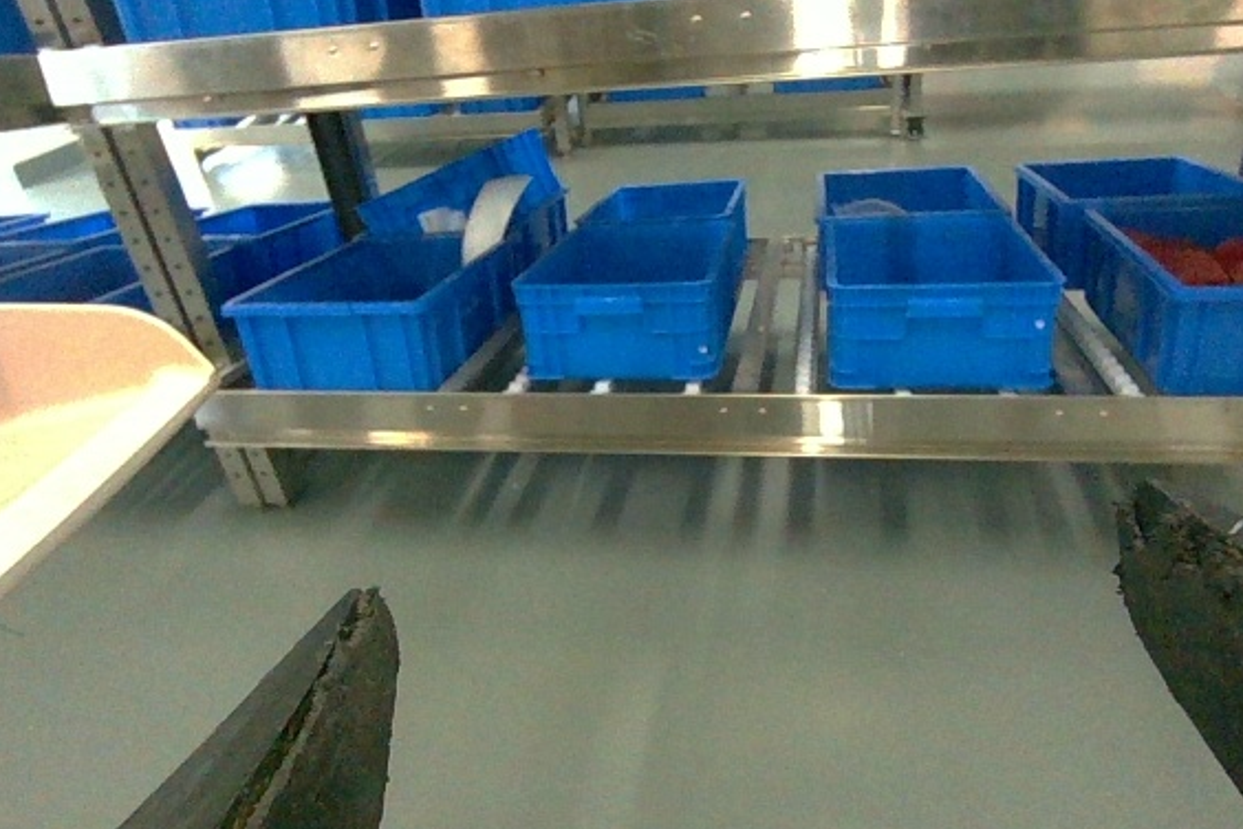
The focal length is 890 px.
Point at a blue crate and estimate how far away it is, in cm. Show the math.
Position in the image: (966, 320)
Endpoints: (829, 300), (1058, 300)
Span in pixels = 1058 − 829 = 229 px
True span ≈ 31.8 cm
Depth = focal length × true span / span in pixels = 890 × 31.8 / 229 = 123.6 cm
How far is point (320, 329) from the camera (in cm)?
142.1
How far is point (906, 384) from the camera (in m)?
1.351
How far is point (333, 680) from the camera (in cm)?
8.2
